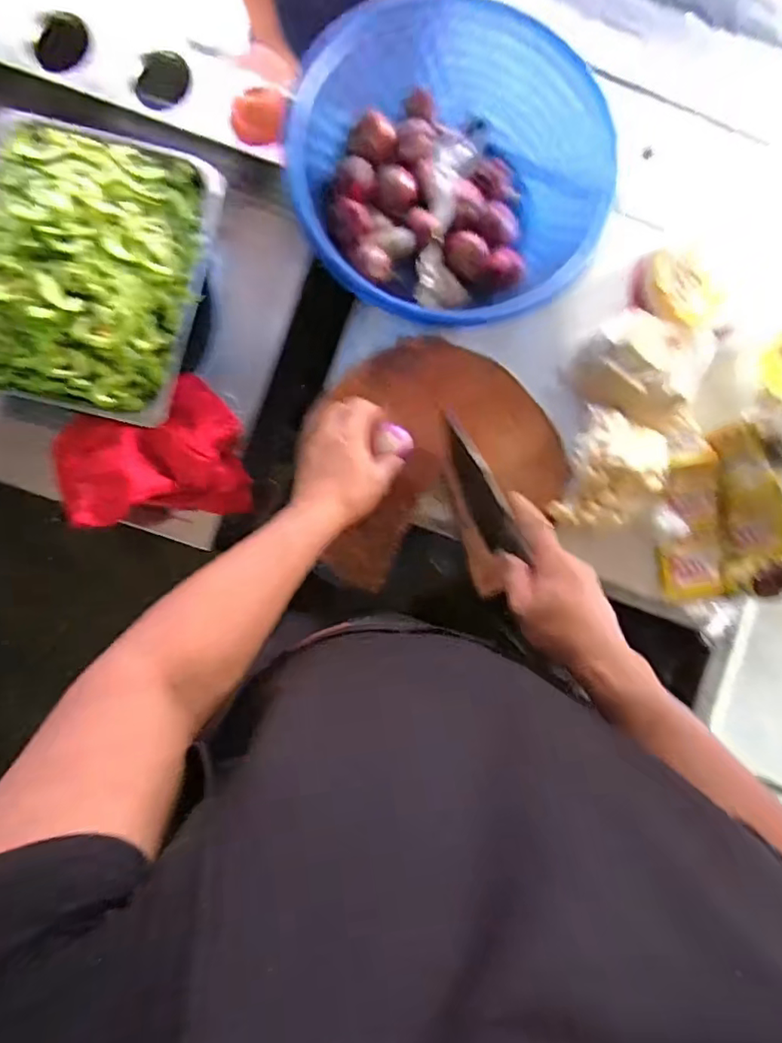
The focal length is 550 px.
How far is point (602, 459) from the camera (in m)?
0.625
